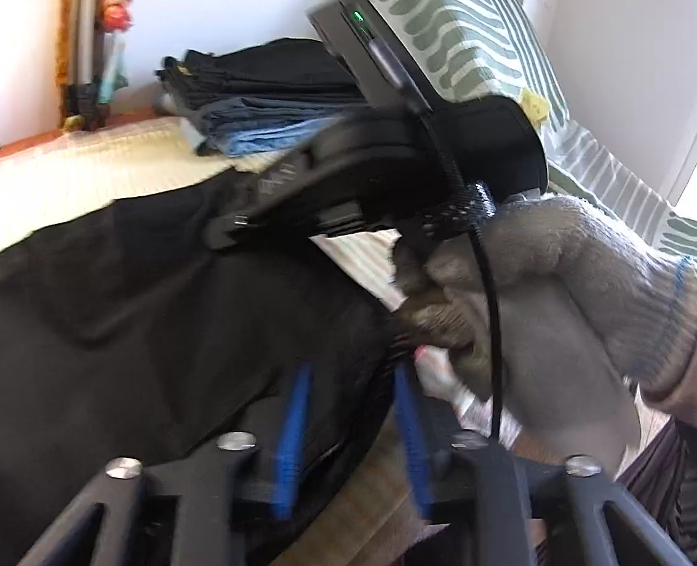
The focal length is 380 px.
farther from camera: the point at x=202, y=469 or the point at x=182, y=174?

The point at x=182, y=174.

Check which of the point at x=635, y=335 and the point at x=99, y=318 is farther from the camera.

The point at x=99, y=318.

camera to the point at x=244, y=42 longer than camera to the point at x=585, y=354? Reply YES or NO.

YES.

Does the point at x=577, y=67 fall at a range of less than 200 cm from the camera? Reply YES or NO.

YES.

